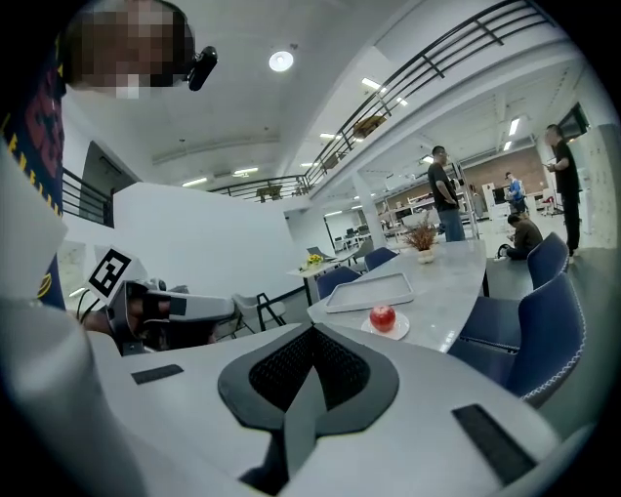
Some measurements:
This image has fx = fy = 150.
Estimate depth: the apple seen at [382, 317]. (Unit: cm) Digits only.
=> 37.1
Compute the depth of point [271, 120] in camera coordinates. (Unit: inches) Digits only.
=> 170.2
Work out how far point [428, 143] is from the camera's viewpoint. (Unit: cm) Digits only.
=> 251.9
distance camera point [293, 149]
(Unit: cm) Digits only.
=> 537.1
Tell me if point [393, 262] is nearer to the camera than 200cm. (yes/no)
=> yes
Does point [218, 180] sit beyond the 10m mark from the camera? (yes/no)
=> no
